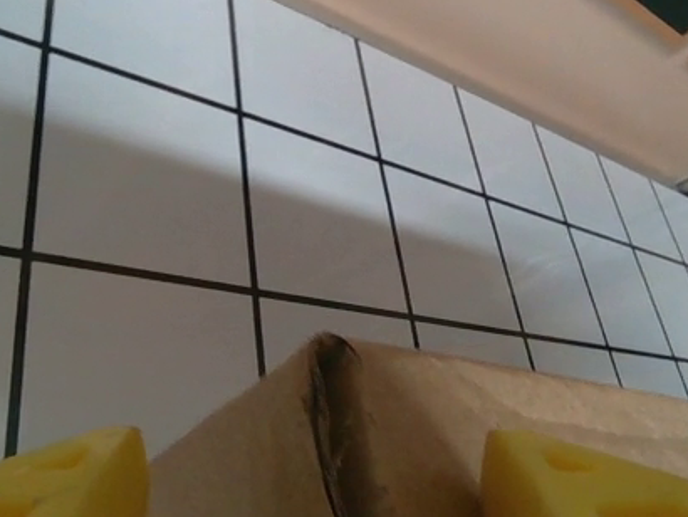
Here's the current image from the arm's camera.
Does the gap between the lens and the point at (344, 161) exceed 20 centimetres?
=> yes
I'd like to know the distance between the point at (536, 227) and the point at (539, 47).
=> about 15.6 centimetres
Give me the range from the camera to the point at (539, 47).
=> about 53.8 centimetres
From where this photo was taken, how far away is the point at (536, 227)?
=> about 49.3 centimetres
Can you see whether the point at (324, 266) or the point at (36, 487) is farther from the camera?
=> the point at (324, 266)
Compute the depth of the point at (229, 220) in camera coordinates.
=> about 30.5 centimetres
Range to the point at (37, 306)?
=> about 23.1 centimetres
